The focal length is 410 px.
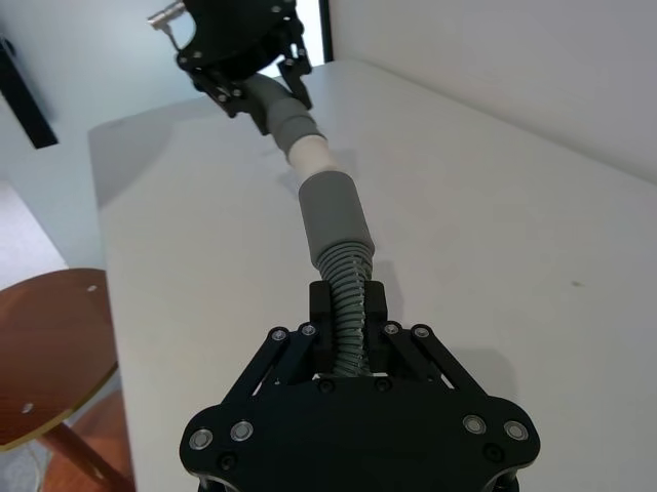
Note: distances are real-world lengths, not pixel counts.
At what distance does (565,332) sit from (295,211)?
286 mm

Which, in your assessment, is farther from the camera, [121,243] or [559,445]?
[121,243]

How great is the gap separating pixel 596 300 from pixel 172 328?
35.4 cm

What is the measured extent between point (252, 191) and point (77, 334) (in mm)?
501

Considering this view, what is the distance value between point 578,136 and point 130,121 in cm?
72.1

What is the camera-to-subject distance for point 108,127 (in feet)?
2.428

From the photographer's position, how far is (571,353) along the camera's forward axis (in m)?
0.286

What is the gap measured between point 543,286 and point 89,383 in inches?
27.32

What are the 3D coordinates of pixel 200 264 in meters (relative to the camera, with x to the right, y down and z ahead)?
(-0.134, 0.020, 0.418)

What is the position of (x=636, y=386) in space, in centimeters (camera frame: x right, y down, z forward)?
(20.1, 9.3, 26.1)

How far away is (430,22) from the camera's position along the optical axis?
1.988 ft

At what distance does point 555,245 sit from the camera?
0.362 m

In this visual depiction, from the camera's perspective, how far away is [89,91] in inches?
29.74

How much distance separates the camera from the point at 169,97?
826 millimetres

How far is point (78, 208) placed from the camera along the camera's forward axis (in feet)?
2.857

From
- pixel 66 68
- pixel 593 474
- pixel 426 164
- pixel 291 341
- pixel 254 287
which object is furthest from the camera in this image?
pixel 66 68

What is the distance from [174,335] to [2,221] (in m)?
0.893

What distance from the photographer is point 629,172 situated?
0.437 metres

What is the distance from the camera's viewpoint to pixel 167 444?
0.908 ft

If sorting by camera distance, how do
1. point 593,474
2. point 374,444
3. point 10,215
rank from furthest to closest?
point 10,215 → point 593,474 → point 374,444

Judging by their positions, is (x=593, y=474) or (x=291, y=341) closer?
(x=291, y=341)

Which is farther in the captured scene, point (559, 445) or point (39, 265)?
point (39, 265)

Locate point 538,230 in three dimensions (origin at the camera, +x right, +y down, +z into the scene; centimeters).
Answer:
(19.7, -1.5, 37.9)
